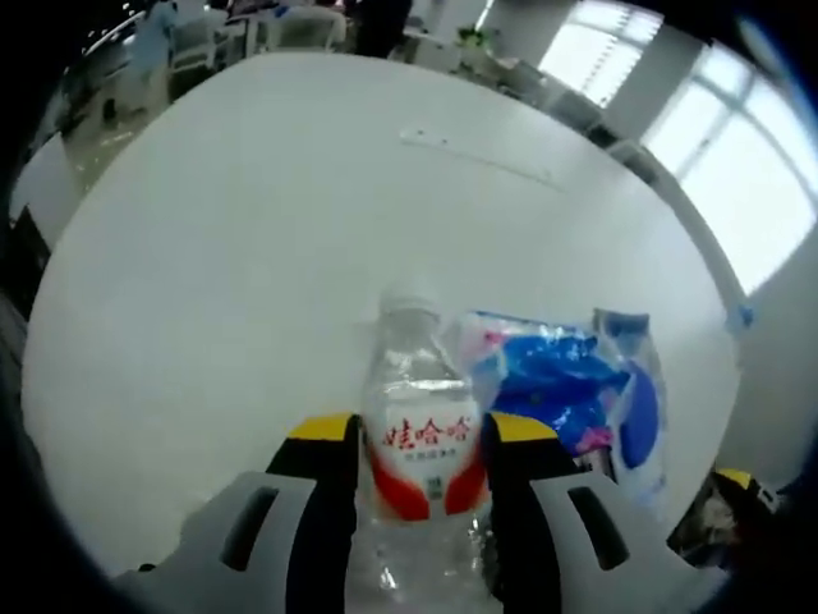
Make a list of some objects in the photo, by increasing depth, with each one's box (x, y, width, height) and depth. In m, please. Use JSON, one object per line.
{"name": "blue plastic package", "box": [460, 312, 170, 143], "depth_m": 0.153}
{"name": "white chair", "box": [541, 79, 62, 55], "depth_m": 1.608}

